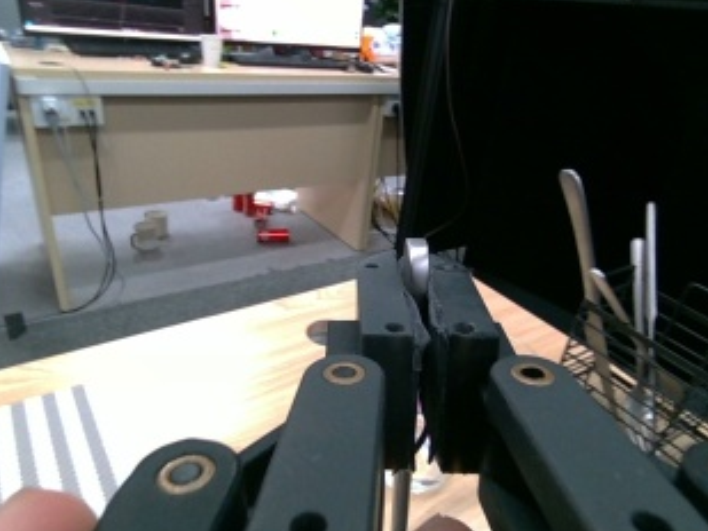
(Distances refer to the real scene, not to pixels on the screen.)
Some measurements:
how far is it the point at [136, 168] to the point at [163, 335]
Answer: 1.19 m.
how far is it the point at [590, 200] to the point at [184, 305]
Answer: 1.32 m.
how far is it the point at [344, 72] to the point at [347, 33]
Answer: 0.27 m.
